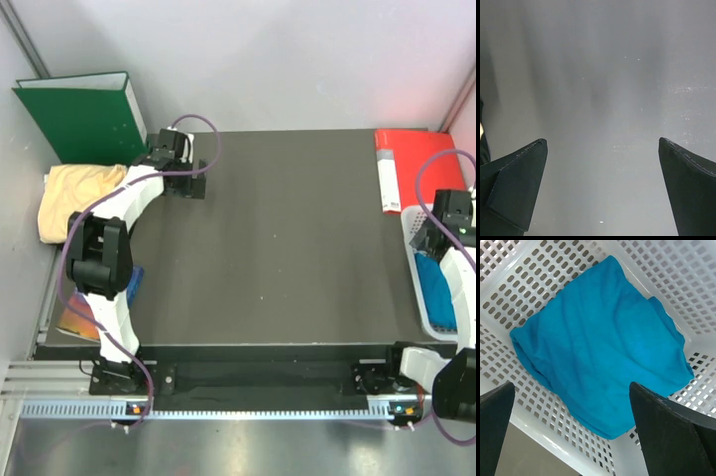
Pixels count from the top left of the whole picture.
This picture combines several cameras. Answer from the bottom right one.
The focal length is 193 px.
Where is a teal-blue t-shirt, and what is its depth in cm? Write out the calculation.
Location: (601, 343)
Edges: (555, 393), (662, 305)
Size in pixels = √((662 − 555)² + (393 − 305)²) = 139 px
Real size ≈ 18.3 cm
Distance from the camera = focal length × real size / size in pixels = 193 × 18.3 / 139 = 25.4 cm
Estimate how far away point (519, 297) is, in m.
0.257
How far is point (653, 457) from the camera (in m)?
0.105
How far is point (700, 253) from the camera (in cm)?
19.6
